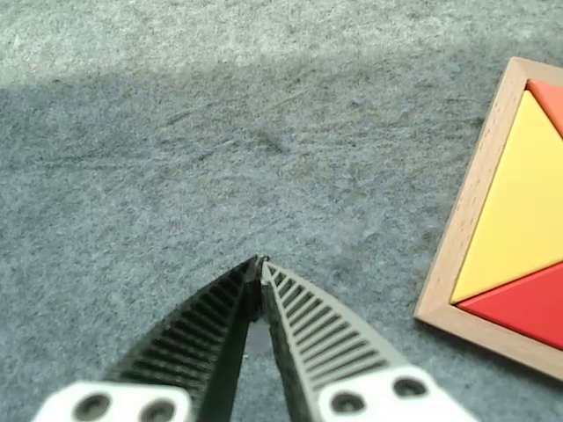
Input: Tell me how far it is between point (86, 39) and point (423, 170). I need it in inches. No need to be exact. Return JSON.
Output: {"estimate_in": 8}
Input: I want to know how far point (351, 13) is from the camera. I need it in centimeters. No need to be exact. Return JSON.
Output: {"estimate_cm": 20}
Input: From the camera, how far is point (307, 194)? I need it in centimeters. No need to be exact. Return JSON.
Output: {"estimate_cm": 18}
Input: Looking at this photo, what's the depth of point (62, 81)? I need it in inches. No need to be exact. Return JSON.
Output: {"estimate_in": 9}
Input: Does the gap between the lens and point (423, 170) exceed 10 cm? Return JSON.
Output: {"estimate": true}
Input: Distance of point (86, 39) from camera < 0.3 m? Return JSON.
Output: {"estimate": true}
